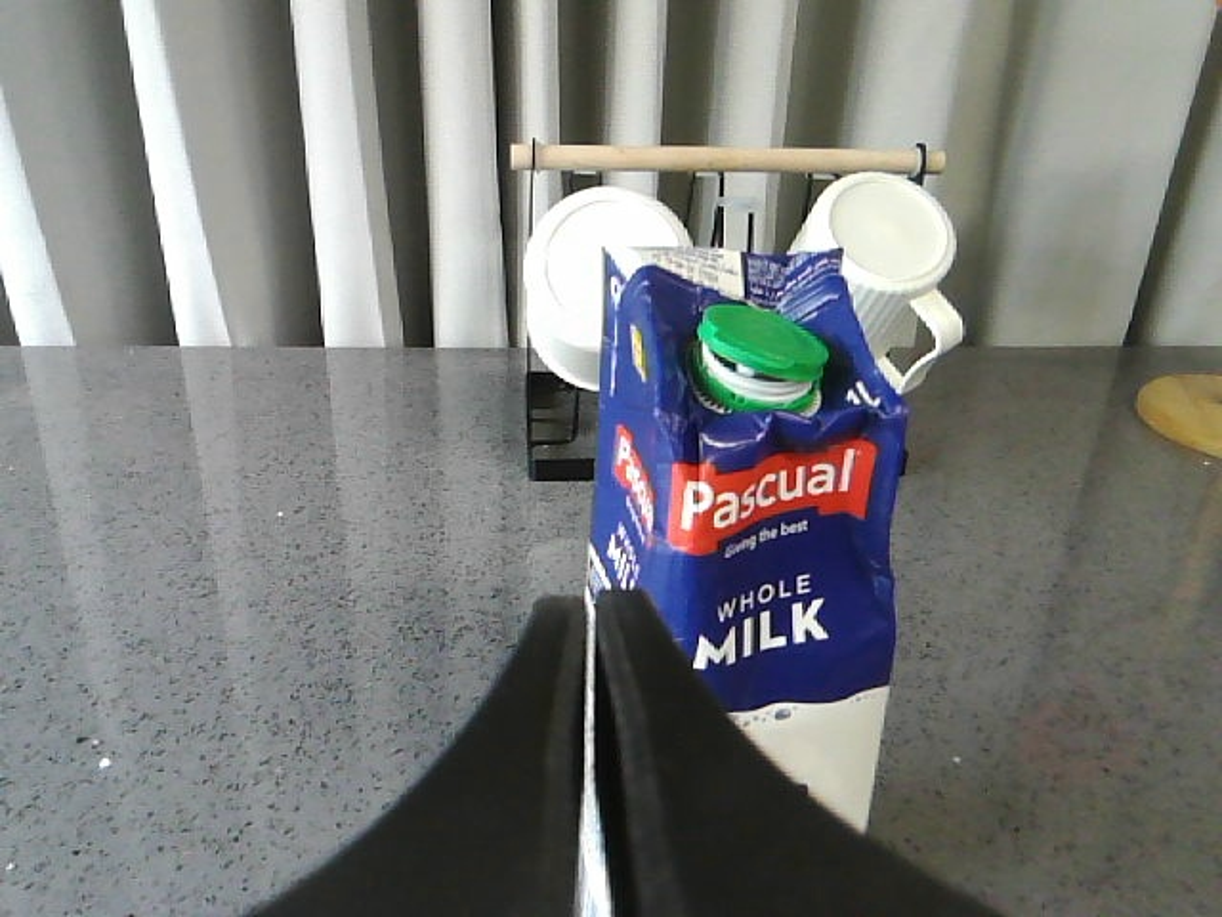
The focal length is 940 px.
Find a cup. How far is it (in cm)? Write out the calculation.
Location: (892, 230)
Opposite edges: (833, 184), (953, 345)
Size in the image = √((953 − 833)² + (345 − 184)²) = 201 px
Physical size ≈ 10.1 cm
Distance from the camera = focal length × physical size ÷ size in the image = 940 × 10.1 ÷ 201 = 47.2 cm
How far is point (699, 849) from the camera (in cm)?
6.3
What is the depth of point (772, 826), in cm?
6.6
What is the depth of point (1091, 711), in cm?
38.2
